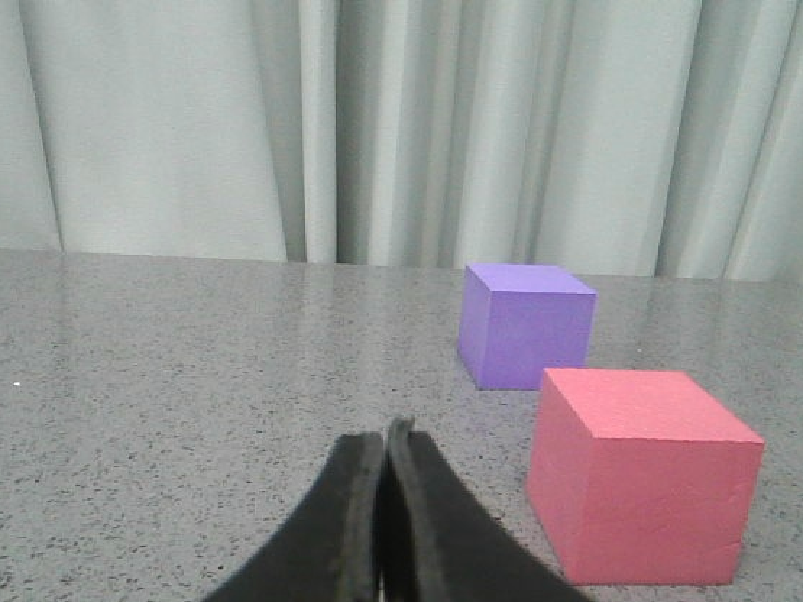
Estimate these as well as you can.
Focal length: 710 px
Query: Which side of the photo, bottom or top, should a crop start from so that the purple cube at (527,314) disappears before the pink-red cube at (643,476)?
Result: top
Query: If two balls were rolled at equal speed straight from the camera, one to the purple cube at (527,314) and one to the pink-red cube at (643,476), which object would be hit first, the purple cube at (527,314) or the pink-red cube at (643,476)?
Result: the pink-red cube
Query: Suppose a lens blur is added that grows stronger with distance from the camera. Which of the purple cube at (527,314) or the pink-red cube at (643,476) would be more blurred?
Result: the purple cube
